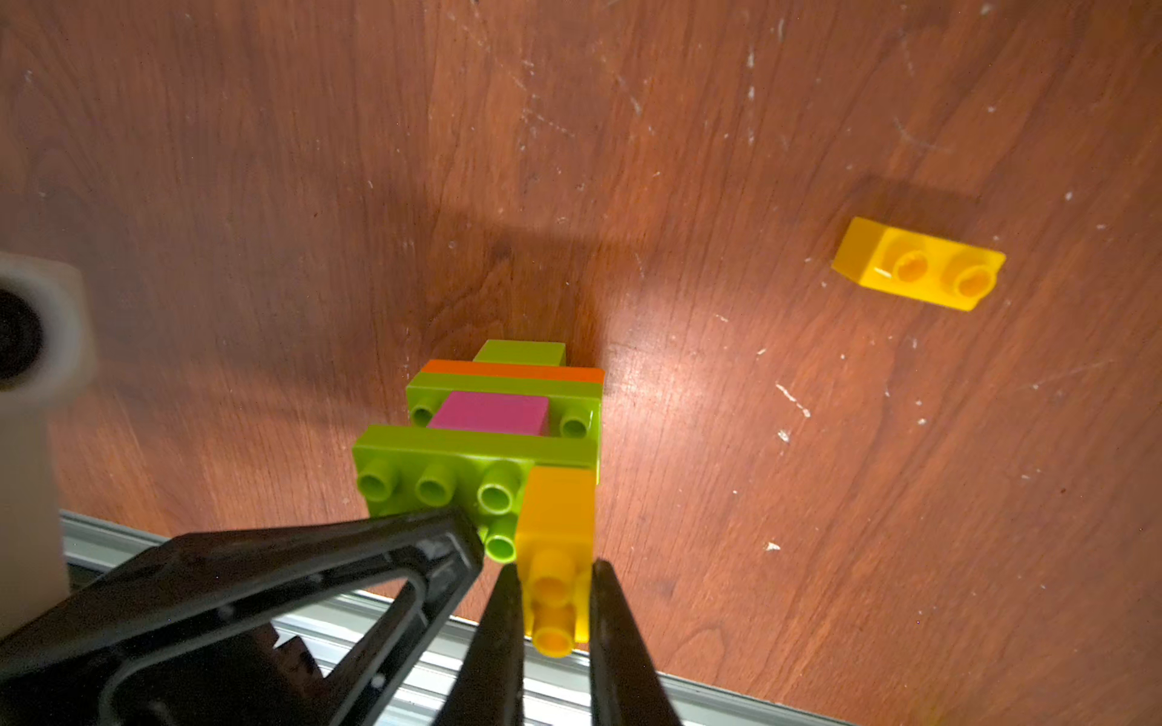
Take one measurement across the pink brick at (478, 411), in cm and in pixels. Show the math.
True span: about 3.1 cm
Edges: (439, 409), (548, 416)
Span in the image = sqrt((548 - 439)^2 + (416 - 409)^2) = 109 px
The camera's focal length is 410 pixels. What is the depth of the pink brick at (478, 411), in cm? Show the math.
Depth = focal length * true span / span in the image = 410 * 3.1 / 109 = 11.7 cm
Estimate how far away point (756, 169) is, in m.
0.13
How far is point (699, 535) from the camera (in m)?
0.19
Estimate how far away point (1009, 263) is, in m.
0.13
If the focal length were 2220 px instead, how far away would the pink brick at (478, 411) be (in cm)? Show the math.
Depth = focal length * true span / span in the image = 2220 * 3.1 / 109 = 63.1 cm
